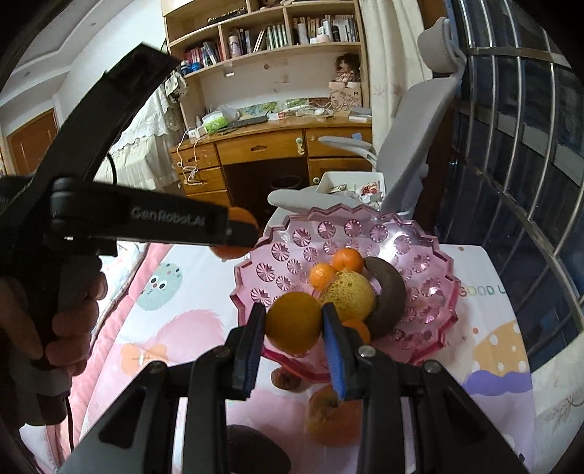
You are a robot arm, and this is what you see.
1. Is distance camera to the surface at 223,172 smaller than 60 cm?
no
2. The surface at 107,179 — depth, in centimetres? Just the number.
117.0
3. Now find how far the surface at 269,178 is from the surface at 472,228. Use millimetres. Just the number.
1409
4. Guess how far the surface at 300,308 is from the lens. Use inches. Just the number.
4.5
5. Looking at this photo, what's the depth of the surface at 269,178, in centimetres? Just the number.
162.9
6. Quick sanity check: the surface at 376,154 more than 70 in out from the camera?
no
